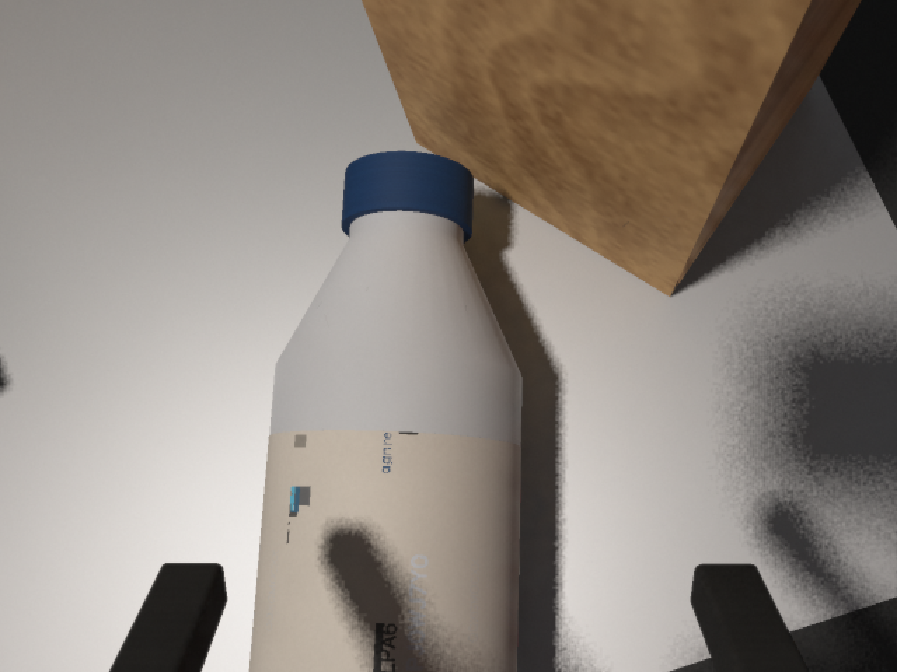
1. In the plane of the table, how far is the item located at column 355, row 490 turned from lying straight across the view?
88 deg
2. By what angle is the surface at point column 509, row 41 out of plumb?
0 deg
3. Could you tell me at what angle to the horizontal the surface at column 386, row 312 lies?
25 deg
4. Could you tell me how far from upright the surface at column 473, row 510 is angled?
45 deg
